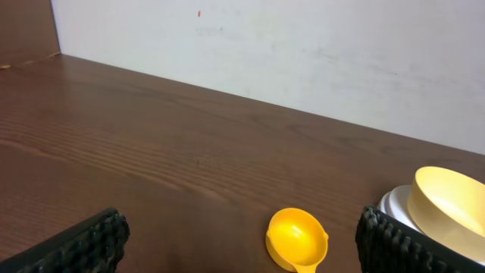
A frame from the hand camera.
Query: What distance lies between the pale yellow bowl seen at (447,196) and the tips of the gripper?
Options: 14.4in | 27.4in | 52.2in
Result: 14.4in
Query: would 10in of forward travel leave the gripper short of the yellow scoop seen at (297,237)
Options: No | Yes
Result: No
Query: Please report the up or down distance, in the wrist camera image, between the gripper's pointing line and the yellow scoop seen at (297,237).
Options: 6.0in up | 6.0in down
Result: 6.0in down
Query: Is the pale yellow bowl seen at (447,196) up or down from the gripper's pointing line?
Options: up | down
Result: down
